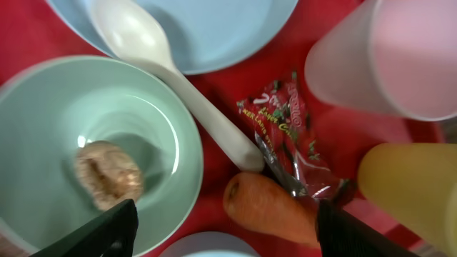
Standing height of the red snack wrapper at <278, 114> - 1.5 inches
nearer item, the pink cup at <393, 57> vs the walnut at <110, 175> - the pink cup
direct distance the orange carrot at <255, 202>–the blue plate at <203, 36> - 5.0 inches
